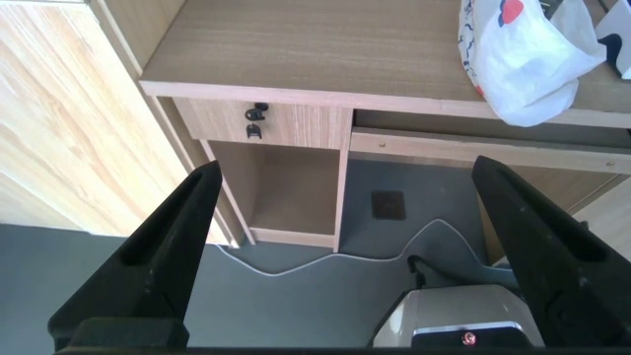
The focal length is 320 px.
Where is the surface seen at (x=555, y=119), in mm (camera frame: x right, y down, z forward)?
(333, -87, 434)

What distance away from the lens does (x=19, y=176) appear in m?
0.72

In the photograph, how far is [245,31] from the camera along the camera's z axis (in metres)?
0.51

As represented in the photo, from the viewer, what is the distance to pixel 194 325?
0.89 m

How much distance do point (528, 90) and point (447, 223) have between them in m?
0.76

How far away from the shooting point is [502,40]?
1.144ft

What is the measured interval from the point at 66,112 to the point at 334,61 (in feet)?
1.45

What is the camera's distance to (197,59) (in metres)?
0.47

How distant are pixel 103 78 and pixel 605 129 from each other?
775mm

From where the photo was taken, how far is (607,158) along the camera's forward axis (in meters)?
0.51

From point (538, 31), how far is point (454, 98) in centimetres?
12.4

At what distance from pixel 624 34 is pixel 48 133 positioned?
922 millimetres

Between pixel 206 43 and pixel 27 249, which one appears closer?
pixel 206 43

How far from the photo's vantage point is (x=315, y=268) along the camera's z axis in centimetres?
97.5

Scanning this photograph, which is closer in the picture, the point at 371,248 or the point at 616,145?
the point at 616,145

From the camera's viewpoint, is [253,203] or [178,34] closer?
[178,34]

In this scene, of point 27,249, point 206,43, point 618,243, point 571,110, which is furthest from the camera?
point 27,249

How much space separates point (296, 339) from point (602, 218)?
767mm

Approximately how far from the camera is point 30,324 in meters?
0.89

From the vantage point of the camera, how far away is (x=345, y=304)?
36.16 inches

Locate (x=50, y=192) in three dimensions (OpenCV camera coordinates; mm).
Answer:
(-628, 23, 766)

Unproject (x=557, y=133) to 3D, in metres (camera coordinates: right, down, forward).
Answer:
(0.393, -0.080, 0.509)

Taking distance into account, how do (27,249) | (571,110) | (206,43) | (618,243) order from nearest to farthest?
1. (571,110)
2. (206,43)
3. (618,243)
4. (27,249)
